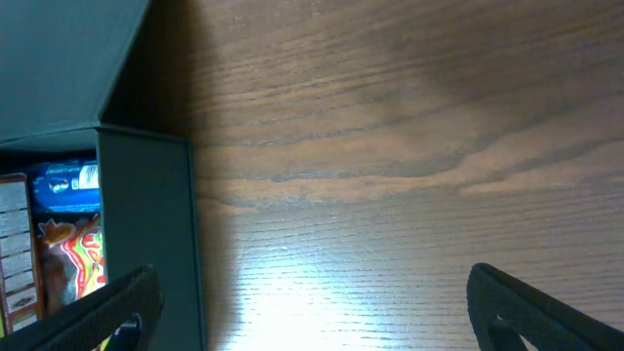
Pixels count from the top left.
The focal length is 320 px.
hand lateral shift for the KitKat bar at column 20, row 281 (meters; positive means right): -0.206
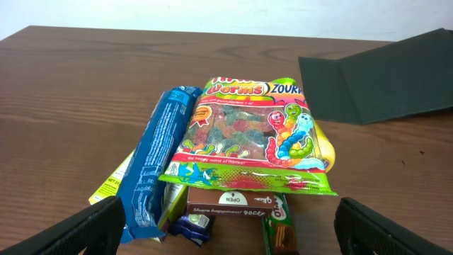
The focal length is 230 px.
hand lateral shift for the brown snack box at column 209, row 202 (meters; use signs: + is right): -0.015
